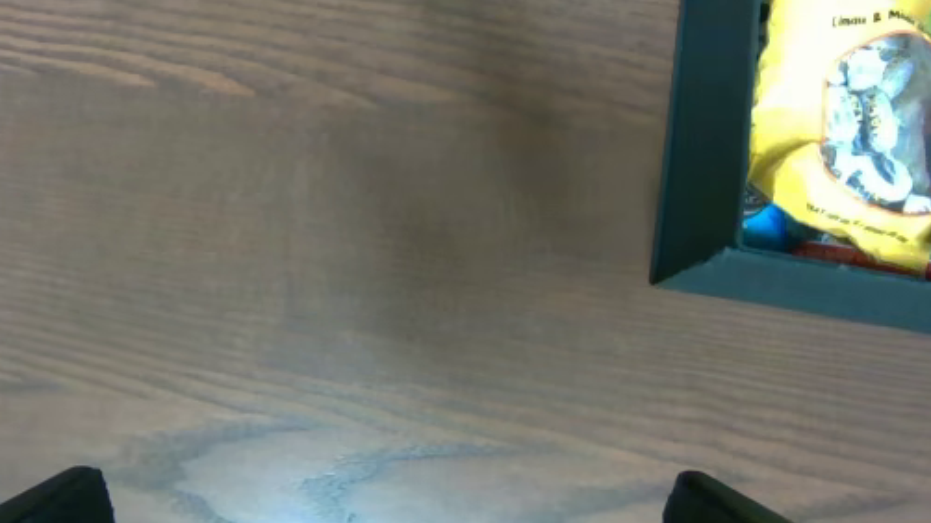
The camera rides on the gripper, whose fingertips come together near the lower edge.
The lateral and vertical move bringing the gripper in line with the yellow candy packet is 0.21m to the right and 0.04m up.
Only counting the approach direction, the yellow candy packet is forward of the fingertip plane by 0.21m.
